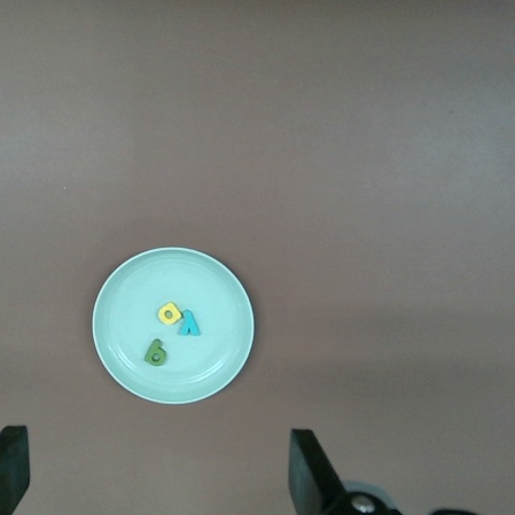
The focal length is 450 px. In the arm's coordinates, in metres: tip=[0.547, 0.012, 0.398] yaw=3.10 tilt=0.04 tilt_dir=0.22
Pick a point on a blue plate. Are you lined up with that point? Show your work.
Blue plate: pixel (187, 278)
Spot straight below the gripper: (193, 284)
Offset right in the picture ≈ -0.007 m
Offset up in the picture ≈ 0.009 m
Picture right, in the arm's axes = (cos(yaw), sin(yaw)) = (cos(3.10), sin(3.10)) = (-0.999, 0.042)
Picture up, in the arm's axes = (-sin(yaw), cos(yaw)) = (-0.042, -0.999)
Move = offset right × picture right + offset up × picture up = -0.007 × (-0.999, 0.042) + 0.009 × (-0.042, -0.999) = (0.007, -0.009) m
Goal = tip + move = (0.547, 0.012) + (0.007, -0.009) = (0.554, 0.003) m
Distance to move = √(0.007² + (-0.009)²) = 0.011 m
Lined up (within 0.02 m)? 0.011 < 0.02, so yes
